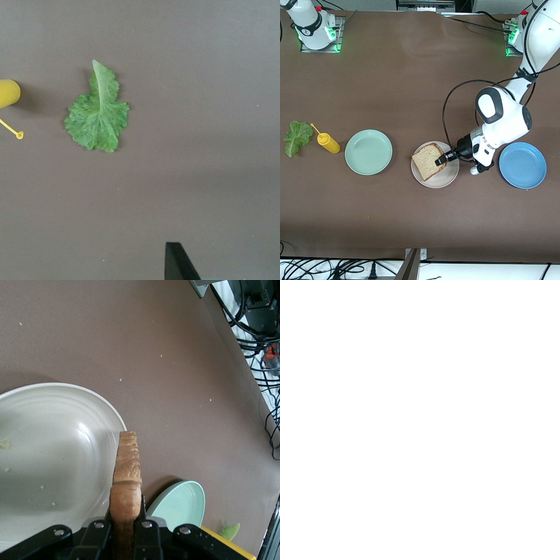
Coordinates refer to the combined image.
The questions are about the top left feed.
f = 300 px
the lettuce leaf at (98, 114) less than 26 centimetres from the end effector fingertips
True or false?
False
